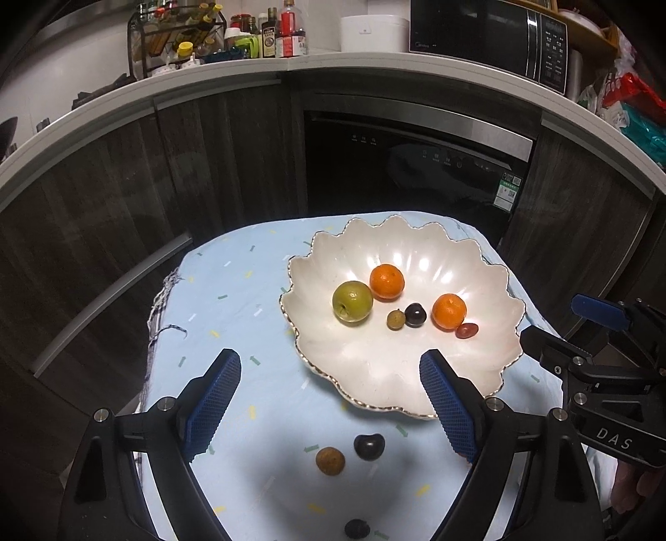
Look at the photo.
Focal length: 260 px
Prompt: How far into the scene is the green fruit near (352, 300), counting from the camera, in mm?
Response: 281 mm.

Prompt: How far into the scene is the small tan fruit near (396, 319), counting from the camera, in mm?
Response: 287 mm.

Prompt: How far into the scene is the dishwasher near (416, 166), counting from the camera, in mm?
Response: 524 mm.

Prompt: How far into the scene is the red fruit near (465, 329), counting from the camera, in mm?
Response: 275 mm.

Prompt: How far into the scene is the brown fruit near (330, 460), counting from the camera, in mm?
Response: 182 mm.

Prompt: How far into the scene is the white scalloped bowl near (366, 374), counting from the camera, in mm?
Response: 255 mm.

